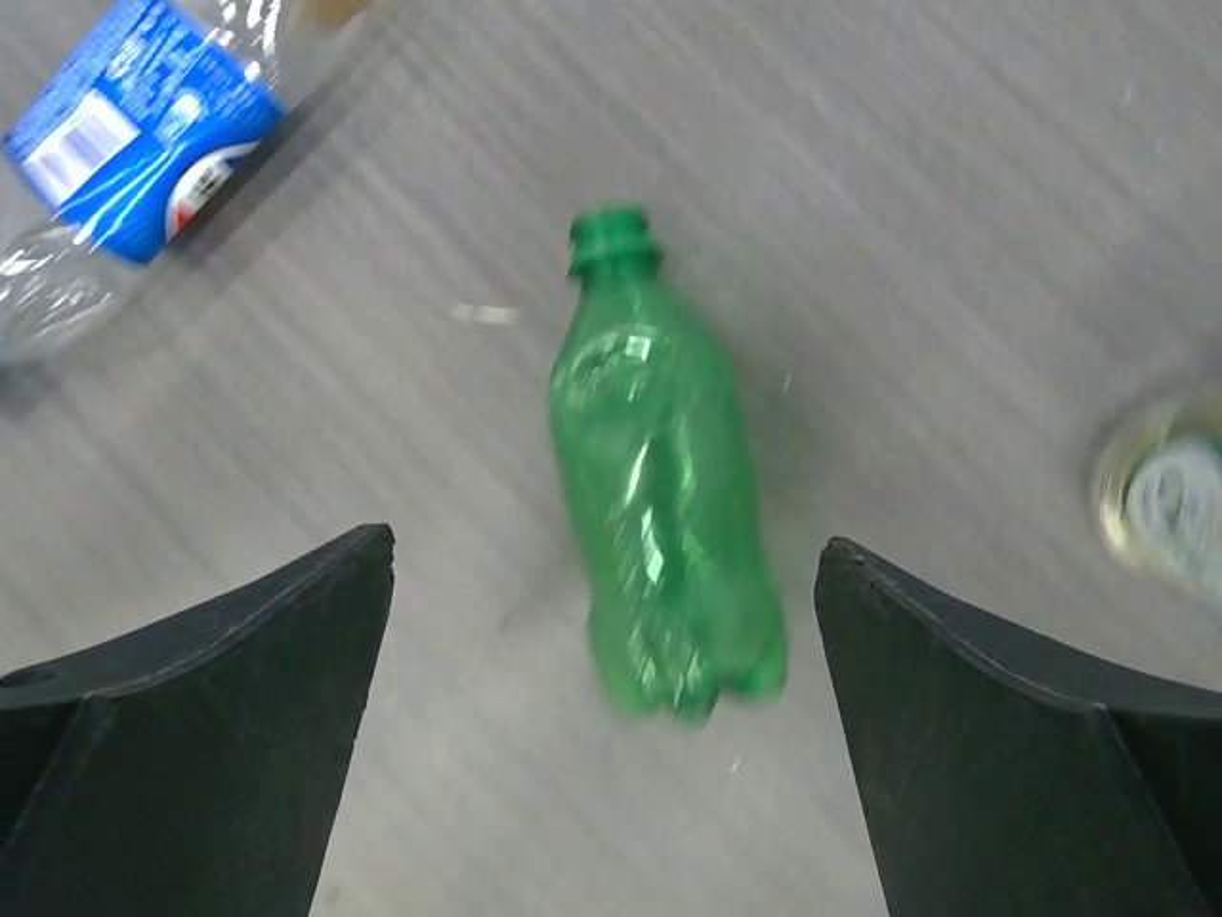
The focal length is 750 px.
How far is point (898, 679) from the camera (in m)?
0.10
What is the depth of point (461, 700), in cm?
27.2
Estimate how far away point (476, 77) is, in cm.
28.1
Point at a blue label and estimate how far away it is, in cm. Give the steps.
Pixel: (149, 115)
Edges: (65, 220), (211, 44)
Apparent size = sqrt((211 - 65)^2 + (220 - 44)^2) = 229 px
Actual size ≈ 7.6 cm
Distance from the camera = focal length * actual size / apparent size = 750 * 7.6 / 229 = 24.9 cm
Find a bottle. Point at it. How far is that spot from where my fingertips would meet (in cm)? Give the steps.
Where the fingertips would meet: pixel (599, 548), depth ≈ 14.9 cm
Bottle: pixel (646, 415), depth ≈ 21.9 cm
Forward = object depth - fingertip depth = 21.9 - 14.9 = 7.0 cm
Right of the fingertips ≈ 1.2 cm
Down from the fingertips ≈ -3.0 cm
Distance = sqrt(forward^2 + right^2 + down^2) = sqrt(7.0^2 + 1.2^2 + (-3.0)^2) = 7.7 cm
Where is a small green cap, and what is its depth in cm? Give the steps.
Pixel: (613, 239)
Edges: (572, 241), (654, 239)
Apparent size = sqrt((654 - 572)^2 + (241 - 239)^2) = 82 px
Actual size ≈ 2.7 cm
Distance from the camera = focal length * actual size / apparent size = 750 * 2.7 / 82 = 24.7 cm
